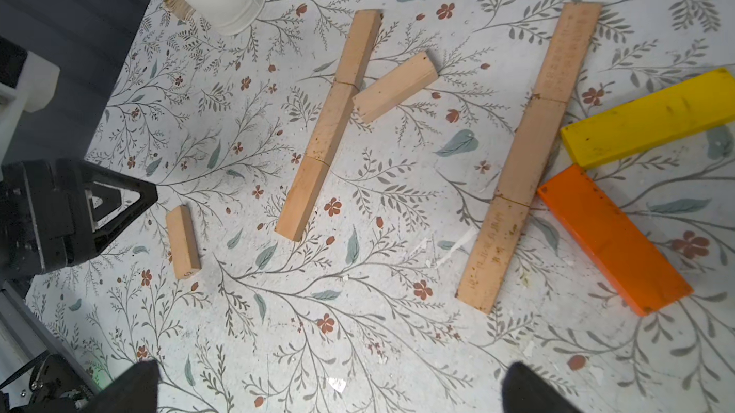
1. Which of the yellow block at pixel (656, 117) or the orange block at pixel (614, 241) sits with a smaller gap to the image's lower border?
the orange block
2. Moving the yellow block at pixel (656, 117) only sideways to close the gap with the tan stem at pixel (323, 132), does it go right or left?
left
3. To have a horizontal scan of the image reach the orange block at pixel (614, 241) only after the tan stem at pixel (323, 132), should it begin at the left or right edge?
left
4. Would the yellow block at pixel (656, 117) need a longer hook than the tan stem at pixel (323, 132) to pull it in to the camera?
no
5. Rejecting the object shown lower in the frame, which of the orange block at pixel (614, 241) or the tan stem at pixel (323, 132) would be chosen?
the tan stem
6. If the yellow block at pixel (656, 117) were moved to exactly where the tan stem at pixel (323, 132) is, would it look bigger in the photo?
no
